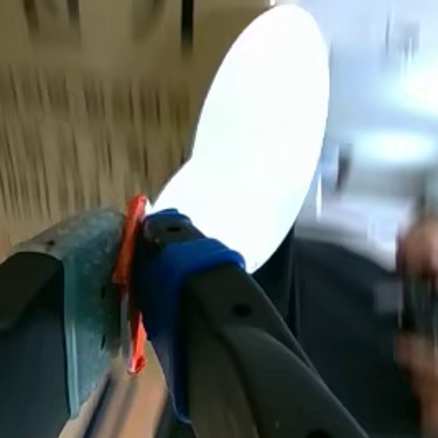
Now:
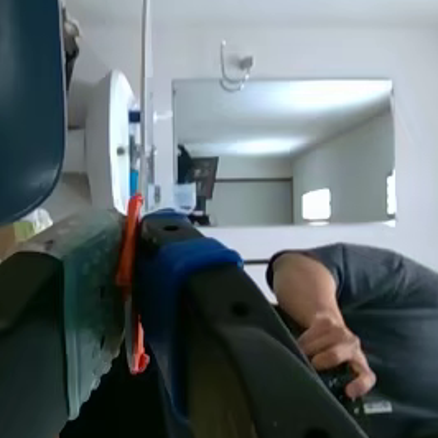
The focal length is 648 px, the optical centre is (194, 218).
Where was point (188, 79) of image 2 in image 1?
[350, 53]
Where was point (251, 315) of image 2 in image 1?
on the gripper
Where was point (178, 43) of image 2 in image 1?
[346, 16]
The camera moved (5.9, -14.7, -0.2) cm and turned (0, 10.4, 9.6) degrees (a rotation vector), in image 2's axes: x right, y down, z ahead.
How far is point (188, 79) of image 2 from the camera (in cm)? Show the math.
Same point in image 1: (350, 53)
Lens distortion: small
Corrected for the turn = (350, 53) rotated by (0, -10.4, -9.6) degrees = (201, 43)
Shift in y = 43 - 79 = -36 px
Pixels from centre = 43 - 218 = -175 px
Depth = (focal length × move down - pixels from centre × move ahead) / shift = (648 × (-14.7) - (-175) × (-0.2)) / (-36) = (-9525.6 - 35) / (-36) = -9560.6 / (-36) = 265.6 cm
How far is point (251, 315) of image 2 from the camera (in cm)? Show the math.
Same point in image 1: it moves with the camera, so can't triangulate
Depth by eye ≈ 8.7 cm
